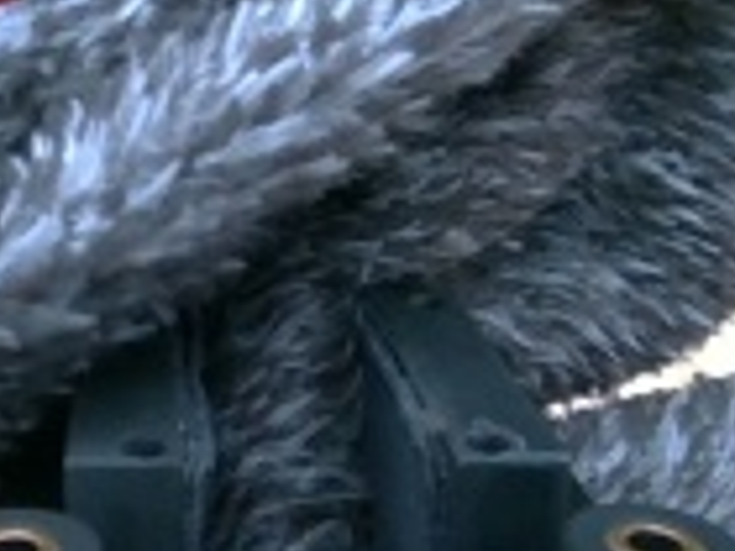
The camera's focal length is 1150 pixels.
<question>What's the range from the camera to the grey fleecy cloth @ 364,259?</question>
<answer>11.0 cm</answer>
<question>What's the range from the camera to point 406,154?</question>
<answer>10.5 cm</answer>
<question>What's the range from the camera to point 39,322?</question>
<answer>8.2 cm</answer>
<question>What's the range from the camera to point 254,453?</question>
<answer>9.7 cm</answer>
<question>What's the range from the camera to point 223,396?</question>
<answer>10.0 cm</answer>
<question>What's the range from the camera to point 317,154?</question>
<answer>9.0 cm</answer>
